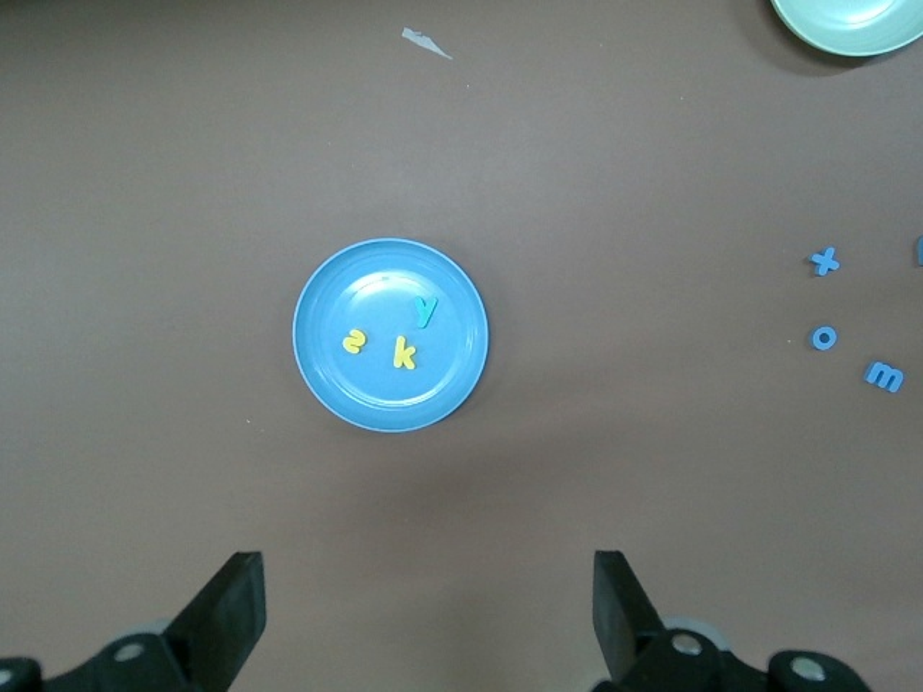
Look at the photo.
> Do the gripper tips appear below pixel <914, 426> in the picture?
Yes.
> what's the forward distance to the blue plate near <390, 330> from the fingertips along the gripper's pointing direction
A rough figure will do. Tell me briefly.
42 cm from the fingertips.
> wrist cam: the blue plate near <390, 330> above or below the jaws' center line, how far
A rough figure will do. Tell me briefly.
5 cm up.
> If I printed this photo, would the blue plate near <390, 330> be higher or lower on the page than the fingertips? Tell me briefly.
The blue plate near <390, 330> is higher in the photo.
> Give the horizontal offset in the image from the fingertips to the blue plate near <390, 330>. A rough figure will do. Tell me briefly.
About 7 cm to the left.
